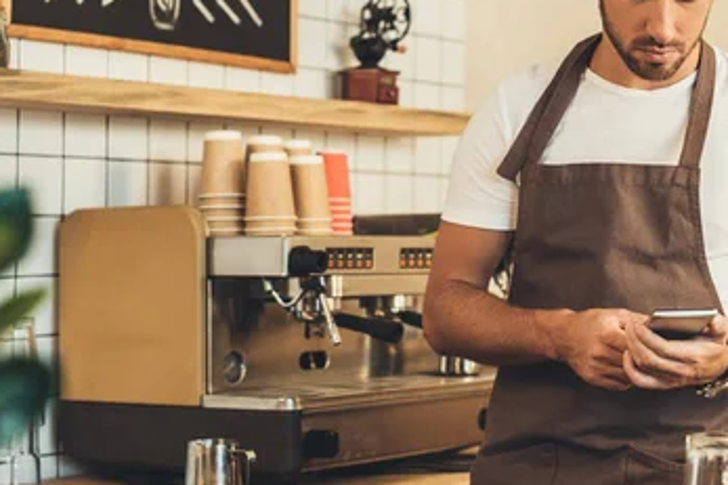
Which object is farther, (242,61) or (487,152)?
(242,61)

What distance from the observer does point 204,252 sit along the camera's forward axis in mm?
2782

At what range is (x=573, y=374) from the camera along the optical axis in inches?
87.4

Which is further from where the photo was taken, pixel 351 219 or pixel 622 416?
pixel 351 219

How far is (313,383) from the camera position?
3004mm

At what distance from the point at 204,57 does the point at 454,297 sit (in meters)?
1.24

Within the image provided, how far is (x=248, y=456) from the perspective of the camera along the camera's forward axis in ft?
8.64

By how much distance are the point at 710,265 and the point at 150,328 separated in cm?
106

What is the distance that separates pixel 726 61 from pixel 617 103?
0.57 ft

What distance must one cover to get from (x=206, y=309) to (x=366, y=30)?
3.52 feet

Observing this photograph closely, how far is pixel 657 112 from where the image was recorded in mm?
2265

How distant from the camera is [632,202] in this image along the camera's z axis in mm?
2233

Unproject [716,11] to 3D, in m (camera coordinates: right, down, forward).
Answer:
(0.78, -0.51, 3.54)

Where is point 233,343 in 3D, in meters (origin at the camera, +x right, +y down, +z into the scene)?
(-0.23, 0.18, 2.85)

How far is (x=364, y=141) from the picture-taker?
12.3 ft

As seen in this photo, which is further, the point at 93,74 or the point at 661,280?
the point at 93,74

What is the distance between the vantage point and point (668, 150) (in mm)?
2247

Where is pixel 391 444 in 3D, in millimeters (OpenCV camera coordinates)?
(49, 362, 2921)

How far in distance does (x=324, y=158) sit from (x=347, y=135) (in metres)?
0.46

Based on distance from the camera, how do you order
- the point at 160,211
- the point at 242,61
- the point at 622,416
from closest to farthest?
the point at 622,416
the point at 160,211
the point at 242,61

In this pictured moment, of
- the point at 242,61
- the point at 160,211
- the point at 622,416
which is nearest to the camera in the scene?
the point at 622,416

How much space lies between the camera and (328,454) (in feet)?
9.07

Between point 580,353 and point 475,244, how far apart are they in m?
0.33
